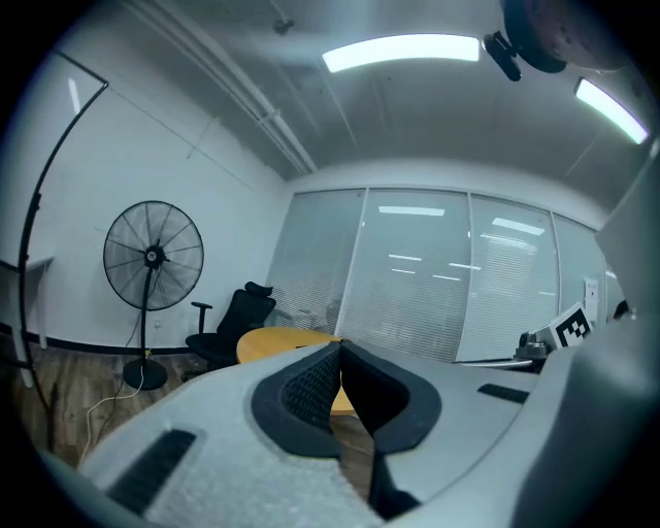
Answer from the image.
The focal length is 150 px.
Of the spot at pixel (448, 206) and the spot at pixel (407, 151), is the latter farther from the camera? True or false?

True.

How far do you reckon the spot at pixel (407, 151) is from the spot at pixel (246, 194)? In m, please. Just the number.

2.00

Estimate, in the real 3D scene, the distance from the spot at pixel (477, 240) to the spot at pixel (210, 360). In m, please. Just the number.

2.34

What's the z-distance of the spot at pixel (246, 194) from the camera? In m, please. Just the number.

1.66

